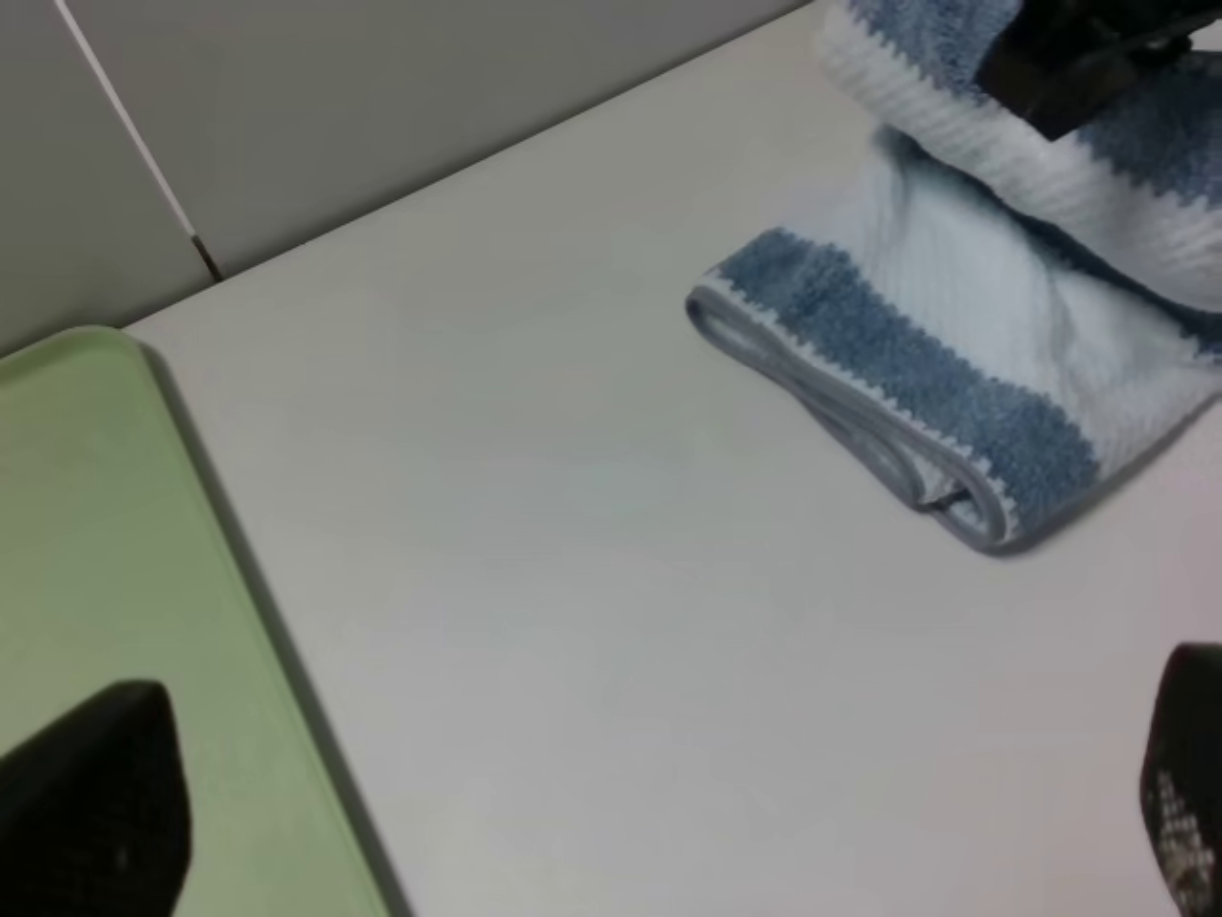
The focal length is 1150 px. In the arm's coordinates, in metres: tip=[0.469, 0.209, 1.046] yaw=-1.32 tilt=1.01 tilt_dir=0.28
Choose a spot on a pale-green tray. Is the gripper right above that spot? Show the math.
Pale-green tray: at (96, 556)
Spot straight below the gripper: below the picture
Gap right in the picture ≈ -0.243 m
Gap up in the picture ≈ 0.210 m
Picture right, in the arm's axes = (cos(yaw), sin(yaw)) = (cos(-1.32), sin(-1.32)) = (0.248, -0.969)
Picture up, in the arm's axes = (-sin(yaw), cos(yaw)) = (0.969, 0.248)
Move = gap right × picture right + gap up × picture up = -0.243 × (0.248, -0.969) + 0.210 × (0.969, 0.248) = (0.143, 0.288) m
Goal = tip + move = (0.469, 0.209) + (0.143, 0.288) = (0.612, 0.497) m
Distance to move = √(0.143² + 0.288²) = 0.322 m
Lined up (within 0.02 m)? 0.322 ≥ 0.02, so no
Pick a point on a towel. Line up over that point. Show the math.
Towel: at (955, 363)
Spot straight below the gripper: below the picture
Gap right in the picture ≈ 0.123 m
Gap up in the picture ≈ 0.255 m
Picture right, in the arm's axes = (cos(yaw), sin(yaw)) = (cos(-1.32), sin(-1.32)) = (0.248, -0.969)
Picture up, in the arm's axes = (-sin(yaw), cos(yaw)) = (0.969, 0.248)
Move = gap right × picture right + gap up × picture up = 0.123 × (0.248, -0.969) + 0.255 × (0.969, 0.248) = (0.278, -0.056) m
Goal = tip + move = (0.469, 0.209) + (0.278, -0.056) = (0.747, 0.153) m
Distance to move = √(0.278² + (-0.056)²) = 0.284 m
Lined up already (within 0.02 m)? 0.284 ≥ 0.02, so no
